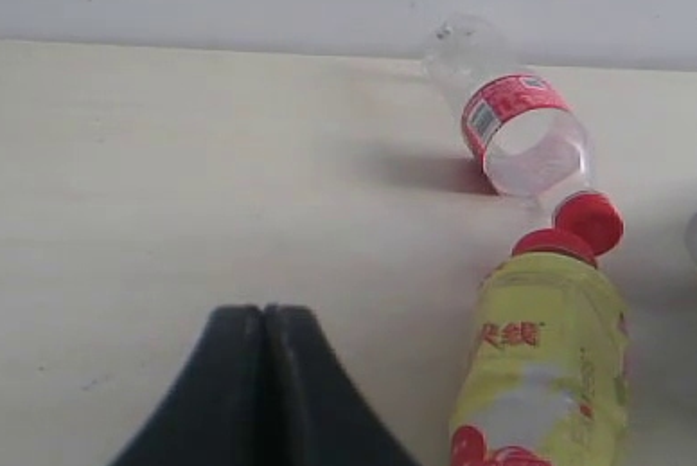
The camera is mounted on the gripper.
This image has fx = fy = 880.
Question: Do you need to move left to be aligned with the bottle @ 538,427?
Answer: nope

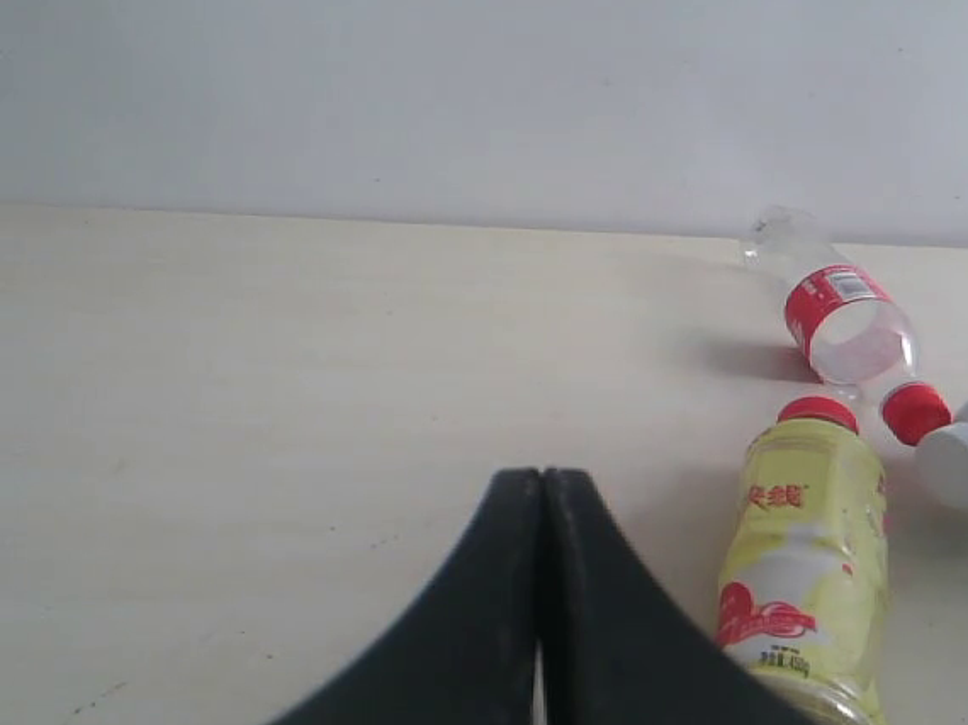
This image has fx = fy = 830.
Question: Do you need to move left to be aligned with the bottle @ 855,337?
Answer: nope

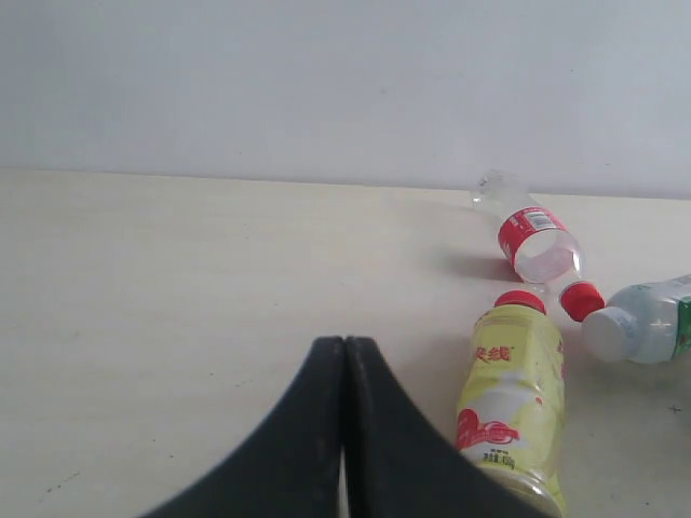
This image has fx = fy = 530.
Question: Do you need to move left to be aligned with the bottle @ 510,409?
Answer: nope

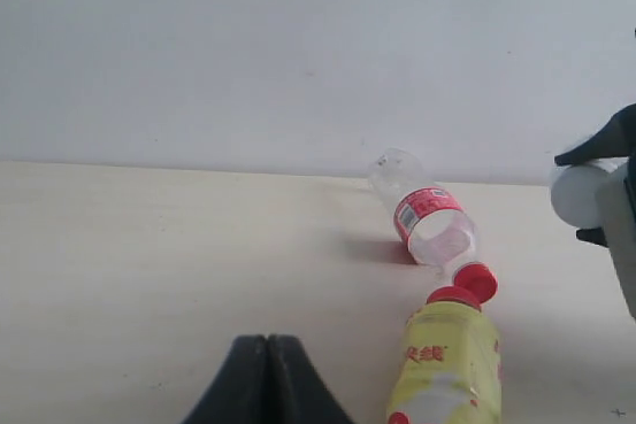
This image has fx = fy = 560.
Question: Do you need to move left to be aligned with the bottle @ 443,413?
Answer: nope

